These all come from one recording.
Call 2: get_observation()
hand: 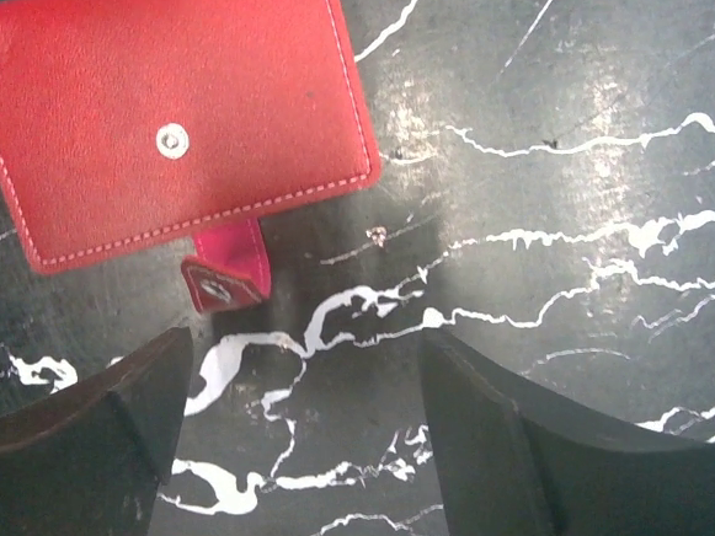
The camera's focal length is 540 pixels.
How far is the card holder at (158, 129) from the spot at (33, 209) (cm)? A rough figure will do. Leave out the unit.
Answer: 4
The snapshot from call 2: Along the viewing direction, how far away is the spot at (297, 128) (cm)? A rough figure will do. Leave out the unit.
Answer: 14
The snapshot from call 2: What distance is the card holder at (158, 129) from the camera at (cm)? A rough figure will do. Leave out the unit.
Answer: 14
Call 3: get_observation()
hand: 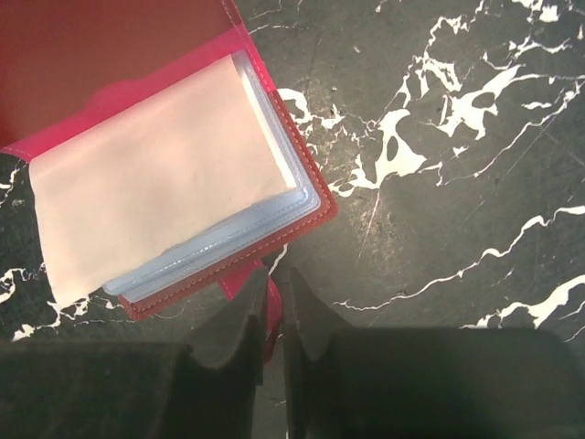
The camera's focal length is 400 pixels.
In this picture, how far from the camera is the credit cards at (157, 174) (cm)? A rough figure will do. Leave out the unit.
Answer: 14
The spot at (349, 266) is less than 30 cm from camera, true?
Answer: Yep.
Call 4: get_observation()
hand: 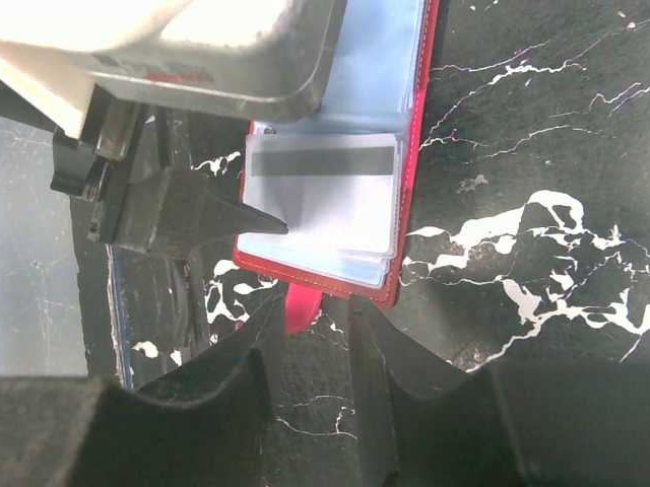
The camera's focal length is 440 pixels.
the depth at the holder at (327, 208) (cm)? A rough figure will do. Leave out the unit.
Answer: 22
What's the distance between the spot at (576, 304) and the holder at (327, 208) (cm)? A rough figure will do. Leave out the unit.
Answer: 12
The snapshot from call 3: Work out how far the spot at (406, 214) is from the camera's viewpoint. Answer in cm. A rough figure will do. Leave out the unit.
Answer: 18
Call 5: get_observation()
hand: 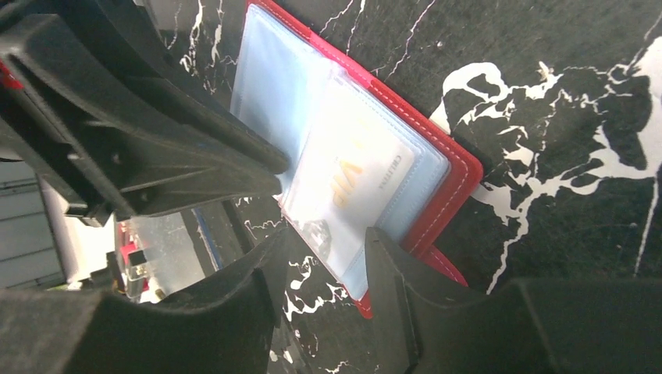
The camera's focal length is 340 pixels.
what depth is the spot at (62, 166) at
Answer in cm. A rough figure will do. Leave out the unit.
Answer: 15
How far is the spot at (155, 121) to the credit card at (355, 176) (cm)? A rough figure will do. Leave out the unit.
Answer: 9
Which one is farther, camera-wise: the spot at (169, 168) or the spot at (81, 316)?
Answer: spot at (169, 168)
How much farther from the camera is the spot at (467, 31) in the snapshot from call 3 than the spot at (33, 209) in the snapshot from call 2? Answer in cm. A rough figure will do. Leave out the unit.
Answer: 2
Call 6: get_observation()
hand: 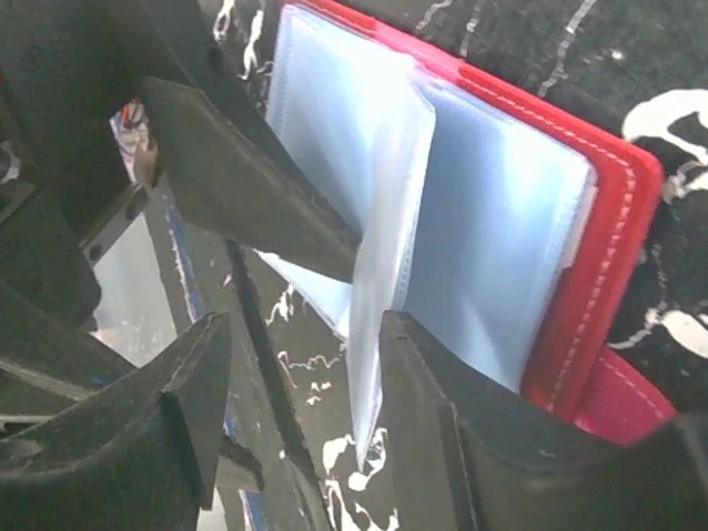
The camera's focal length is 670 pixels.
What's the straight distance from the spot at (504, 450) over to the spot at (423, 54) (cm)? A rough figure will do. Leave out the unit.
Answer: 12
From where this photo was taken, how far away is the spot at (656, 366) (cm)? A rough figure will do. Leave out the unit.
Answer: 13
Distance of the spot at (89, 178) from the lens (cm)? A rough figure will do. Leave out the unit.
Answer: 20
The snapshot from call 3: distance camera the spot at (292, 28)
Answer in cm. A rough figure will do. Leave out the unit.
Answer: 16
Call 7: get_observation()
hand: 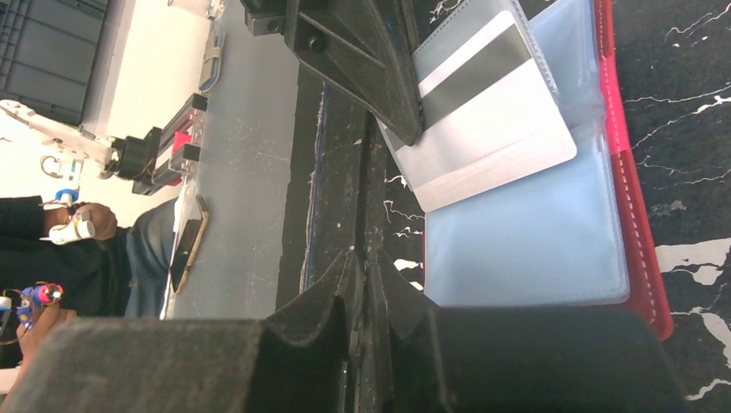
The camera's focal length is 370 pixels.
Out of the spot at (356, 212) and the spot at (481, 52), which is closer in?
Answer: spot at (481, 52)
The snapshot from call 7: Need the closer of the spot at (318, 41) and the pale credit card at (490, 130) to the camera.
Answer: pale credit card at (490, 130)
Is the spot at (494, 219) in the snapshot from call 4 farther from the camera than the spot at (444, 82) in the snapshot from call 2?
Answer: Yep.
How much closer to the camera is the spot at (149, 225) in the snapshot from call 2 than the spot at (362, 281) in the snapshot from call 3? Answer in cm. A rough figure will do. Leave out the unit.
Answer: 4
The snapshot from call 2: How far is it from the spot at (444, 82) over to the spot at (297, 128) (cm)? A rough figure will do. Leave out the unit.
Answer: 5
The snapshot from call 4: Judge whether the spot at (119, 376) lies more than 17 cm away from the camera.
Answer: Yep.
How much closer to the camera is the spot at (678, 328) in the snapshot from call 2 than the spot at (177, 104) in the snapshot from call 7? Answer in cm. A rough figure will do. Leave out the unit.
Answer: 195
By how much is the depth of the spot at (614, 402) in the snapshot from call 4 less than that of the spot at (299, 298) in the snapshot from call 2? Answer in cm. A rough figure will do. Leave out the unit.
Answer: 13
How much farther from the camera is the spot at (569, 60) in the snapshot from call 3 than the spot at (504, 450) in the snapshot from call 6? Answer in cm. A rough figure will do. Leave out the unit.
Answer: 10
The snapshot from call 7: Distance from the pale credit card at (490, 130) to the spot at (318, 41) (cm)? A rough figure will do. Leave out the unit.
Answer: 10
